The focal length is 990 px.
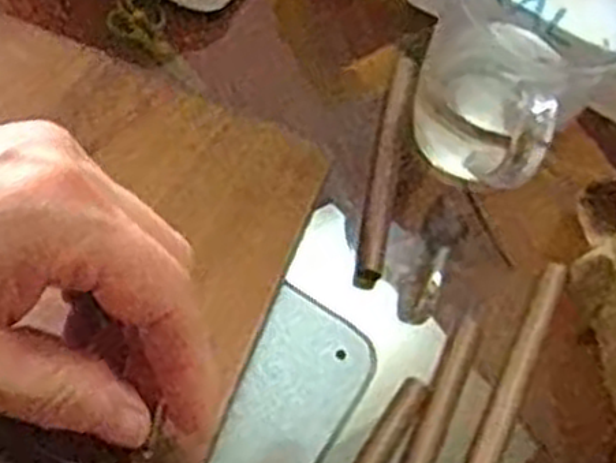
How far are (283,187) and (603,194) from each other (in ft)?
0.528

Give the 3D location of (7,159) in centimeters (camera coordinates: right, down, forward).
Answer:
(-7.1, -1.7, 22.6)

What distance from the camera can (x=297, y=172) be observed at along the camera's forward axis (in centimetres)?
46.6

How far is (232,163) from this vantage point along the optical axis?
45.2cm

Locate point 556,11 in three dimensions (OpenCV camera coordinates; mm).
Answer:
(126, -114, 527)

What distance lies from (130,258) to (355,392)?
8.97 inches

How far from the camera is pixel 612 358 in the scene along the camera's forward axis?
1.494 feet

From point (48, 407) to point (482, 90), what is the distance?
321 mm

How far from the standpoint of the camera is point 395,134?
0.510 m

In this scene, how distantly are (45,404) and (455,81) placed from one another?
12.51 inches

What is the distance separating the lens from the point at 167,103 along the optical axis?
1.567 ft

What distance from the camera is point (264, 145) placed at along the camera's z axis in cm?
48.2

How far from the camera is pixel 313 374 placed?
17.56 inches

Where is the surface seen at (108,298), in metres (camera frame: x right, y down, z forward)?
(-0.049, 0.016, 0.240)

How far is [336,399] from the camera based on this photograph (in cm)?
44.2

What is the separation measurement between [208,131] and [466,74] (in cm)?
13.4

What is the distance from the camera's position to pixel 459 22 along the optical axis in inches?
19.65
